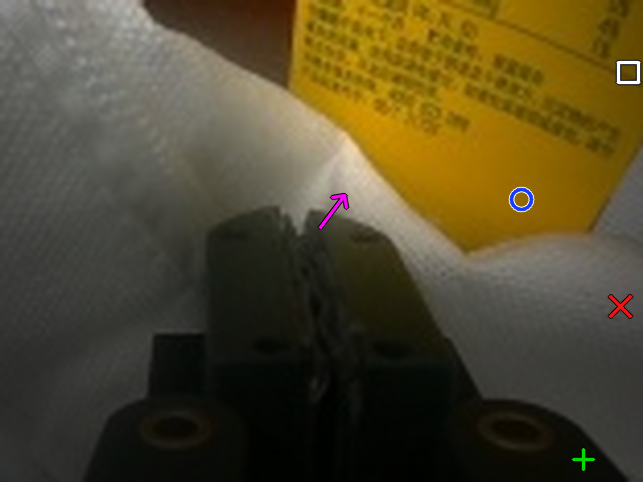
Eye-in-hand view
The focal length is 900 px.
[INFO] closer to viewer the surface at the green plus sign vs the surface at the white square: The surface at the green plus sign.
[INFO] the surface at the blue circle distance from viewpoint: 3.9 inches.
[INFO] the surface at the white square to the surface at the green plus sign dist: 1.8 inches.
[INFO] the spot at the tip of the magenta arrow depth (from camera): 4.0 inches.
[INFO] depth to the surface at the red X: 3.7 inches.
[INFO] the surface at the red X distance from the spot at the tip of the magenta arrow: 1.2 inches.
